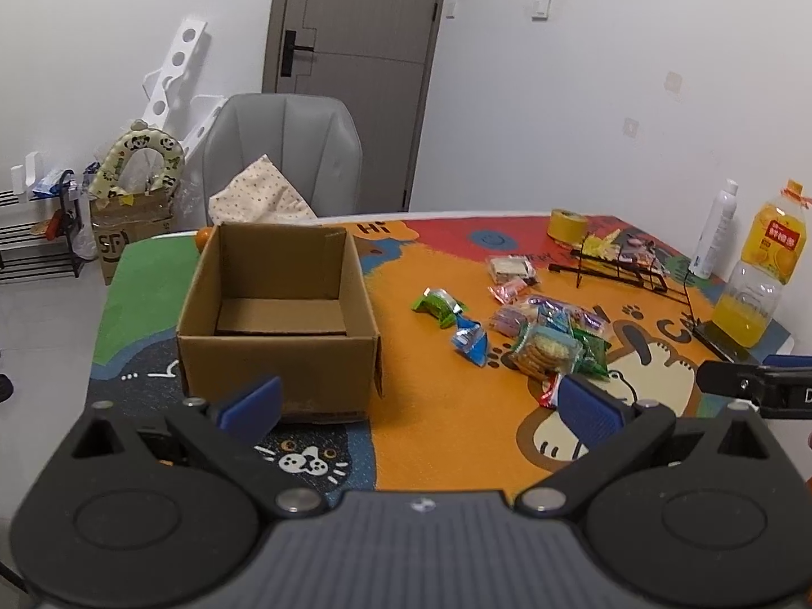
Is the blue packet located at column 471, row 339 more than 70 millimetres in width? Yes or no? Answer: No.
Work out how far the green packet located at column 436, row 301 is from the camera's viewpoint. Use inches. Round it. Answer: About 20 inches from the camera.
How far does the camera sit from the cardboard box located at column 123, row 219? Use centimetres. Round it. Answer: About 147 centimetres from the camera.
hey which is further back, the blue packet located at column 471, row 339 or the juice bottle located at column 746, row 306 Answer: The juice bottle, it's more distant.
